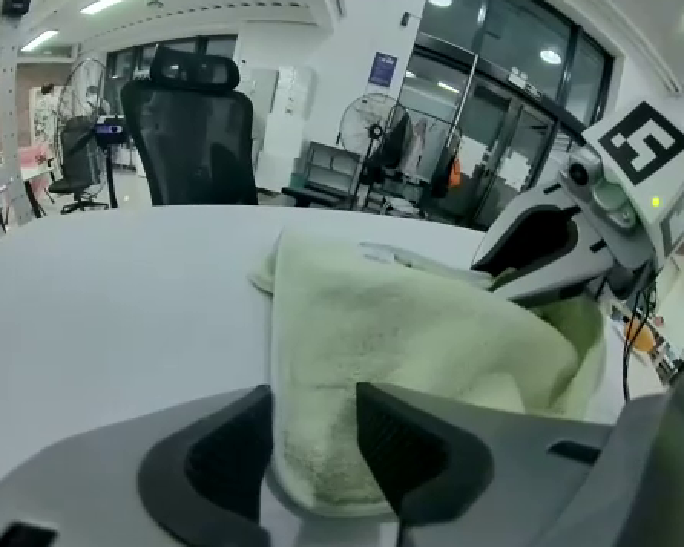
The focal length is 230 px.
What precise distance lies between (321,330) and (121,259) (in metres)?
0.176

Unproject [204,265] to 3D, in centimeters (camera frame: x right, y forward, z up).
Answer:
(-11.3, 17.1, 0.7)

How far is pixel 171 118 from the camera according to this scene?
1.791 ft

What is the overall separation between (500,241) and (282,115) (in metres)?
3.027

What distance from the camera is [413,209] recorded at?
10.696 ft

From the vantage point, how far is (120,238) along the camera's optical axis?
0.162 m

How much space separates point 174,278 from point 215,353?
7.9 cm

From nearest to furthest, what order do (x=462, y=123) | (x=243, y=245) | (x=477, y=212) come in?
(x=243, y=245), (x=462, y=123), (x=477, y=212)

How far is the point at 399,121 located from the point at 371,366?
3.242 metres

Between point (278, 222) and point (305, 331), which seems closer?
point (305, 331)

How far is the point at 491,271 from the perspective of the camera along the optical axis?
0.569ft

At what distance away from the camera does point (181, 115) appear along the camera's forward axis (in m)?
0.574

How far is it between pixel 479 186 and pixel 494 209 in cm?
47.1

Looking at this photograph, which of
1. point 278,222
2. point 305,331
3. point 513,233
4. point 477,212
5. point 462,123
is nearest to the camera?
point 305,331

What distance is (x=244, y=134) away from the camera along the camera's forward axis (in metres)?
0.799

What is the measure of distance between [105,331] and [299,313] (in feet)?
0.400

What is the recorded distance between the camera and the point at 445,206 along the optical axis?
11.089 feet

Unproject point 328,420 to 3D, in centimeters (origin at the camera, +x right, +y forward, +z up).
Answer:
(-0.5, 9.8, -7.0)

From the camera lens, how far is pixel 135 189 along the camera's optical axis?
89.22 inches

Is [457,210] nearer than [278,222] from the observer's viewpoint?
No

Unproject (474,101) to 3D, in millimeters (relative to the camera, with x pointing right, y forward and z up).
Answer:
(1917, 2621, 2370)

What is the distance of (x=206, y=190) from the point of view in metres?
0.731

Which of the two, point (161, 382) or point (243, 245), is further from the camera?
point (243, 245)
